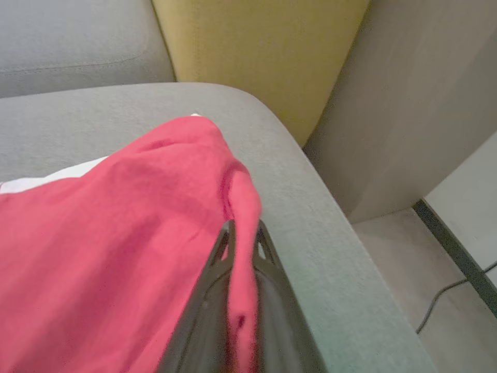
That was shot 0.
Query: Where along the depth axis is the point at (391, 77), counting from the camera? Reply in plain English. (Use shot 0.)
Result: It's about 451 mm away.
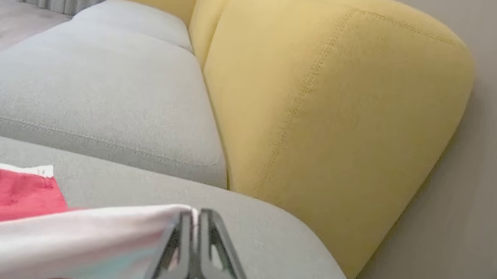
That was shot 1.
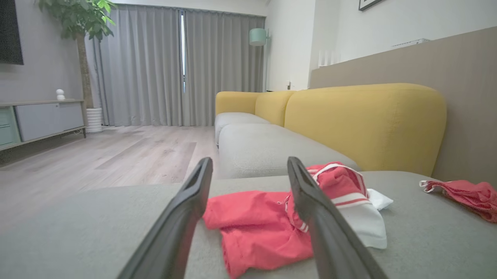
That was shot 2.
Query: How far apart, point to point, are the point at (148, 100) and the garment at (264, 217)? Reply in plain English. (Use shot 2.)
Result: Roughly 3868 mm.
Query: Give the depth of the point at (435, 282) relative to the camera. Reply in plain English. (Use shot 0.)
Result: Close to 596 mm.
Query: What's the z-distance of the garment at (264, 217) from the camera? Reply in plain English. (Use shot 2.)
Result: Maybe 296 mm.
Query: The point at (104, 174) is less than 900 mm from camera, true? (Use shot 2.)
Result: No
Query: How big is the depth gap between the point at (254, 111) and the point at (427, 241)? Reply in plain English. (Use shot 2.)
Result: by 2677 mm
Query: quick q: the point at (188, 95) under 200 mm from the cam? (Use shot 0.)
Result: No
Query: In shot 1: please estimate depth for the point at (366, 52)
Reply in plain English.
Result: The point at (366, 52) sits about 613 mm away.
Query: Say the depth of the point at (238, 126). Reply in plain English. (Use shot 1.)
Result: About 820 mm from the camera.
